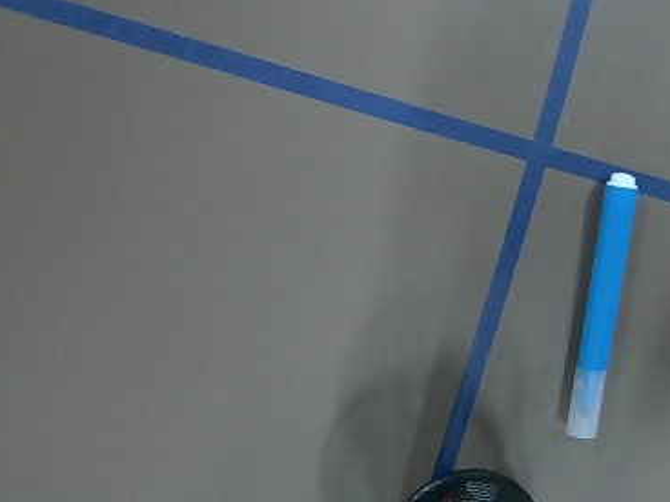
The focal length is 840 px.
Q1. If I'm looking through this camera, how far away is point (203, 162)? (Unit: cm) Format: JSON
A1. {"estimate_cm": 38.3}

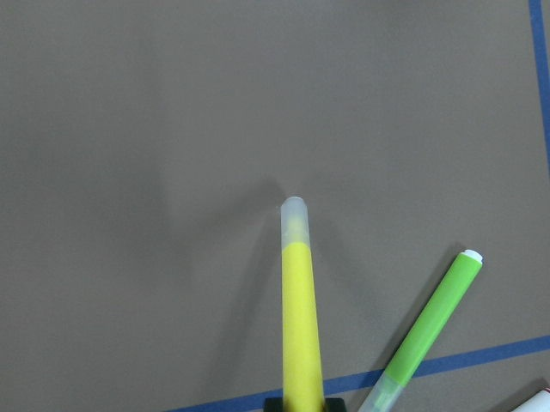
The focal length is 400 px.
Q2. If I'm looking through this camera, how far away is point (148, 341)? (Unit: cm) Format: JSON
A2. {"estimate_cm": 22.9}

